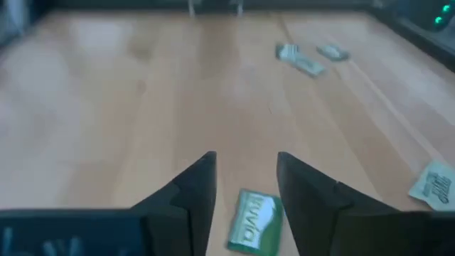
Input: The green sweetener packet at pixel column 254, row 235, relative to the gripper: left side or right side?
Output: right
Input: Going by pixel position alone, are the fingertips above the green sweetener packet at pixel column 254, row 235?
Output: yes
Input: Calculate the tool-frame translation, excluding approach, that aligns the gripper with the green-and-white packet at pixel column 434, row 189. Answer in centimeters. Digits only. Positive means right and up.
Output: 18.4, -7.3
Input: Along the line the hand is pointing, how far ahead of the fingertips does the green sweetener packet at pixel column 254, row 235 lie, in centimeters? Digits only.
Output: 4.1
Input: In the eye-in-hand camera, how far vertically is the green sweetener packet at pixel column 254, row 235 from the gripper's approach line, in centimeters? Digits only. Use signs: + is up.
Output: -8.4
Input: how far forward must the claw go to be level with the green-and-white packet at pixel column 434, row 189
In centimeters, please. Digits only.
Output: 8.5
